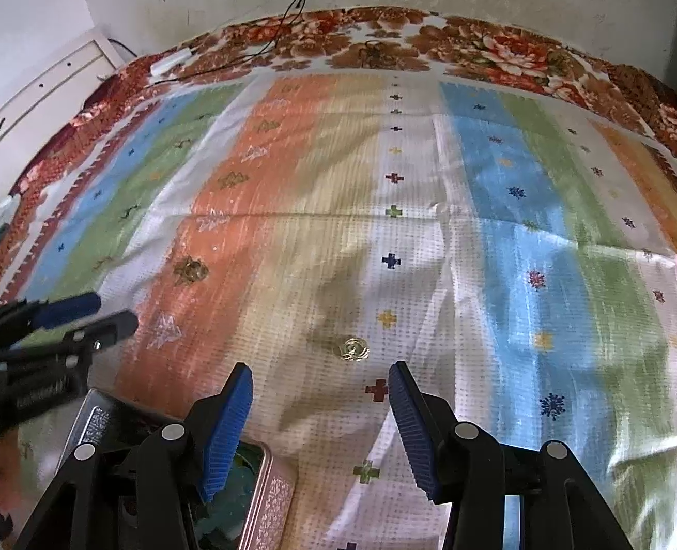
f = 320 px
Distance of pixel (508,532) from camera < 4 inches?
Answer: nope
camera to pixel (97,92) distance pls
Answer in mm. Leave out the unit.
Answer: 718
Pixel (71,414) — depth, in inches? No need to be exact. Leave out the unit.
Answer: 8
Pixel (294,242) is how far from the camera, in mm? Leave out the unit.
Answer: 298
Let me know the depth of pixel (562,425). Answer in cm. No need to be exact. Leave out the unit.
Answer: 18
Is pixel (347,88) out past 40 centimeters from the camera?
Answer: yep
